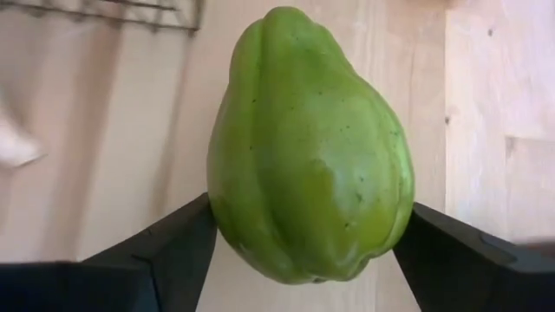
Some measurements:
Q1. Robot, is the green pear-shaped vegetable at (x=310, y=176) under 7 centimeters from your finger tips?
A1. Yep.

